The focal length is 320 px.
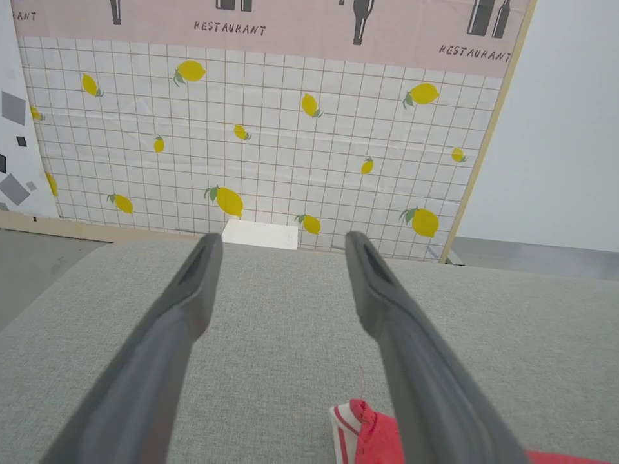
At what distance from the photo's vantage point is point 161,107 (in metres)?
0.793

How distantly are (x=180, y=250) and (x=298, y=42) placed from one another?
59.8 cm

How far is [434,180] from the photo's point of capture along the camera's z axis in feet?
3.029

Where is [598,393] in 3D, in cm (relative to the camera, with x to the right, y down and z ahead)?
(25.4, 14.3, 29.8)

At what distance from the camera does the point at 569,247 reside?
1.271 metres

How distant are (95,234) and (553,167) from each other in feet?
5.118

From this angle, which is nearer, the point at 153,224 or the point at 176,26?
the point at 176,26

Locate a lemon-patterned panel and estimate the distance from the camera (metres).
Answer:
[258, 128], 0.832 metres

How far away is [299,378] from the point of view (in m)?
0.268

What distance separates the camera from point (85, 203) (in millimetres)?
925

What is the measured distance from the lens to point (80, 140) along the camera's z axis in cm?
82.3

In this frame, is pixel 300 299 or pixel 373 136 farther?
pixel 373 136

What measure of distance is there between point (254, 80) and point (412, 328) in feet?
2.717

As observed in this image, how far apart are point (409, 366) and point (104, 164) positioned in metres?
1.044

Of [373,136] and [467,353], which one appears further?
[373,136]

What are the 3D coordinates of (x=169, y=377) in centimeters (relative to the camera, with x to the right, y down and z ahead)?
(-3.1, 3.3, 6.7)

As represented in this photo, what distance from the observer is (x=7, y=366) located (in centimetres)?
24.2

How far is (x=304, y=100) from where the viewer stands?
80.5 cm
